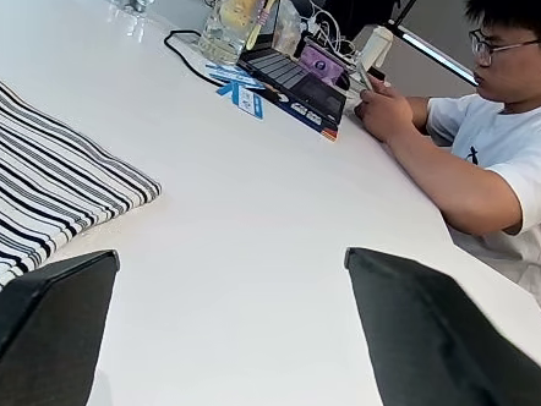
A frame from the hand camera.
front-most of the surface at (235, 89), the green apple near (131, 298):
not found
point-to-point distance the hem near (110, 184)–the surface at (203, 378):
0.150 m
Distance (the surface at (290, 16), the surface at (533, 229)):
0.628 m
